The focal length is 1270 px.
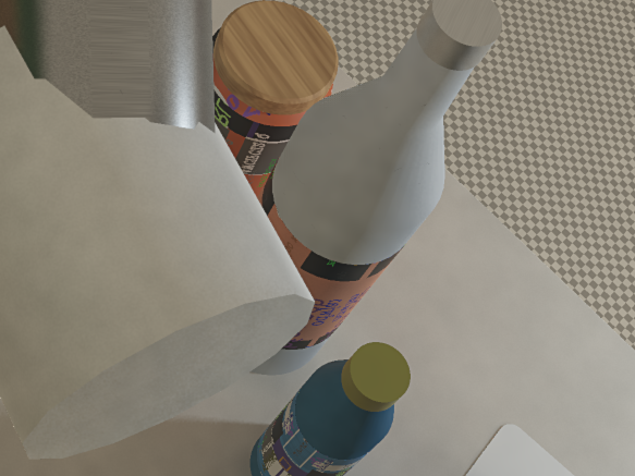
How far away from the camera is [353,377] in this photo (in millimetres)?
587

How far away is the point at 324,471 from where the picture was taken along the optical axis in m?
0.649

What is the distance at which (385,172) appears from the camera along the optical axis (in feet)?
1.842

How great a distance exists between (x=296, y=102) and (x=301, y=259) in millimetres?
99

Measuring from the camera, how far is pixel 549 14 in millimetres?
1903

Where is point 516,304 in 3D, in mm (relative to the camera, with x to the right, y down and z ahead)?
(128, 43, 814)

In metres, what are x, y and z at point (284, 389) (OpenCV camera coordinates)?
(-0.019, 0.088, 0.738)

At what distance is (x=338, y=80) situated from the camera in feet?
2.797

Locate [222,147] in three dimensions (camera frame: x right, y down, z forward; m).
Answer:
(-0.030, -0.028, 0.399)

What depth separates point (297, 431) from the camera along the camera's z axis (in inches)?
25.00

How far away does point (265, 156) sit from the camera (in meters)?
0.713

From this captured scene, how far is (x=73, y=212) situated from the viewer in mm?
355

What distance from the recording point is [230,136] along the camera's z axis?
2.299ft
